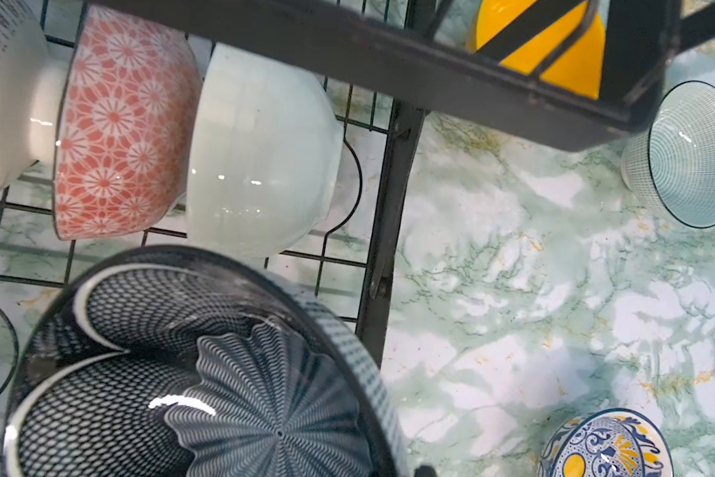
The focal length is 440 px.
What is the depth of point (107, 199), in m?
0.19
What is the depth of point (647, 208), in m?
0.40
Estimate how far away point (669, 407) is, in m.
0.43
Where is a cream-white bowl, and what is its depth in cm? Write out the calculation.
Pixel: (268, 140)
Edges: (192, 143), (336, 174)
Span in the image = sqrt((336 - 192)**2 + (174 - 143)**2) = 147 px
True span ~ 7.2 cm
Depth = focal length * true span / span in the image = 440 * 7.2 / 147 = 21.6 cm
